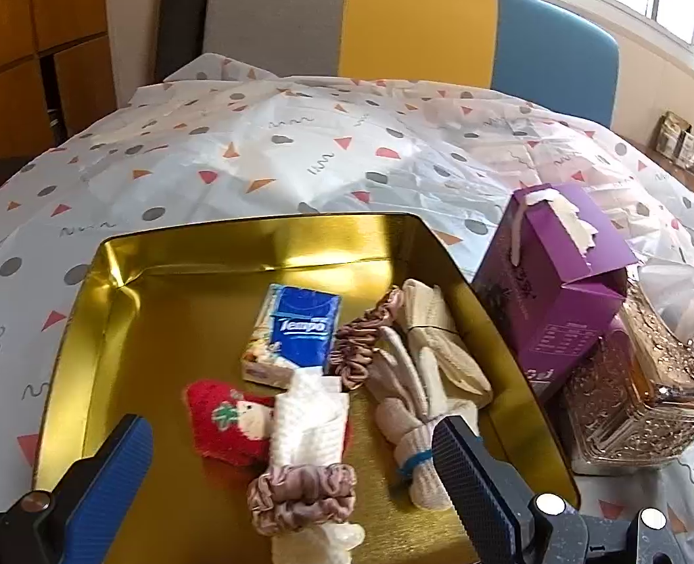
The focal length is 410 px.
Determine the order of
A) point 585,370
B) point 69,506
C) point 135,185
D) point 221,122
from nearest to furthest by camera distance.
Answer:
point 69,506 → point 585,370 → point 135,185 → point 221,122

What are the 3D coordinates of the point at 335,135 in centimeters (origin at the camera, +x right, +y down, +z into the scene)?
(-1.3, -21.7, 57.4)

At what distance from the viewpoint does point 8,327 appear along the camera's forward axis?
0.268 meters

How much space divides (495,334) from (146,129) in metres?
0.685

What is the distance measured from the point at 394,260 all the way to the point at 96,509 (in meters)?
0.343

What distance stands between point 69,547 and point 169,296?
0.291 metres

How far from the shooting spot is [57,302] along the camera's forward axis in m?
0.301

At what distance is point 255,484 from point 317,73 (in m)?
0.977

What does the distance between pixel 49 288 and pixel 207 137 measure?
1.048 feet

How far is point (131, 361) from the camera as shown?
265 mm

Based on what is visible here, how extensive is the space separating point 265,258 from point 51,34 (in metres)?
1.188

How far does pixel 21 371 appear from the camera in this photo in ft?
0.776

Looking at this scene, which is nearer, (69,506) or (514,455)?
(69,506)

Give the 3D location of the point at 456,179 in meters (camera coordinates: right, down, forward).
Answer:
(0.169, -0.156, 0.590)

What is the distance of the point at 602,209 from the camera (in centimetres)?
55.7

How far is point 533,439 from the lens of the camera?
21.3cm

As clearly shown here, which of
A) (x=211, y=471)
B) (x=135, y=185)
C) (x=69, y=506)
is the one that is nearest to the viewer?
(x=69, y=506)

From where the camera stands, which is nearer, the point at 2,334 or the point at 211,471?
the point at 211,471

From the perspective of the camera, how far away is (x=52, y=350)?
0.257 meters

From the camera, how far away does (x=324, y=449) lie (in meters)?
0.191

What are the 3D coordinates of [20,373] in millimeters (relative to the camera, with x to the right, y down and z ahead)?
(-255, 69, 235)

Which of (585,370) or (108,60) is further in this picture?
(108,60)

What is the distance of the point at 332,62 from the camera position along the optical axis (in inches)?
35.90
